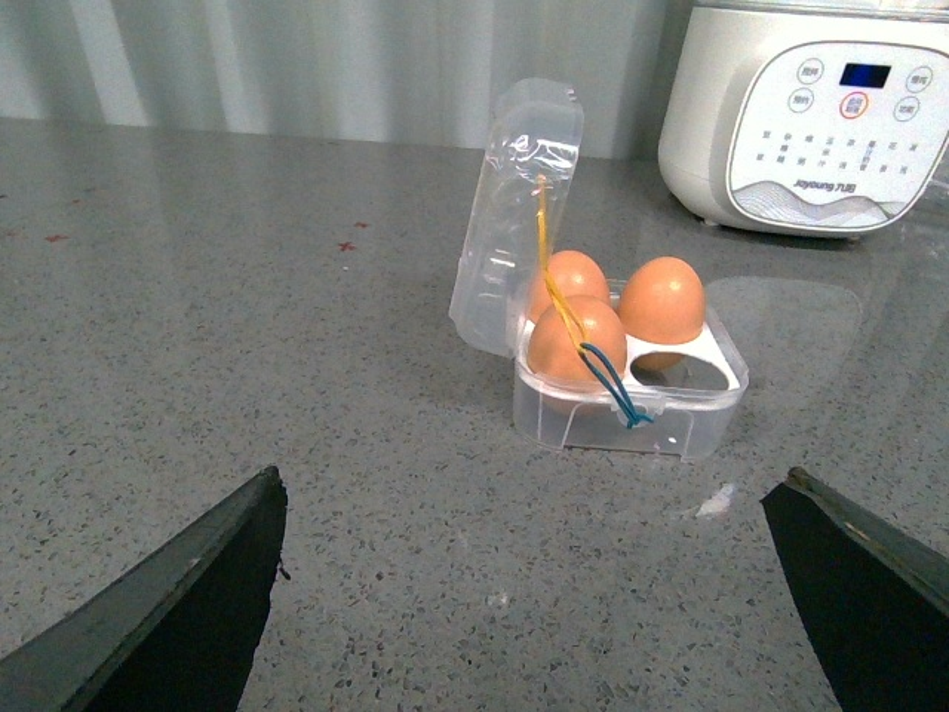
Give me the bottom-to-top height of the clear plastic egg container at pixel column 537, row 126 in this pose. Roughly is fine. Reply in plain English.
Its top is 14 centimetres up.
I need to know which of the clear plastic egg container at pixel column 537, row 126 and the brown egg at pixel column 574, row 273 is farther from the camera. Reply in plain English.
Looks like the brown egg.
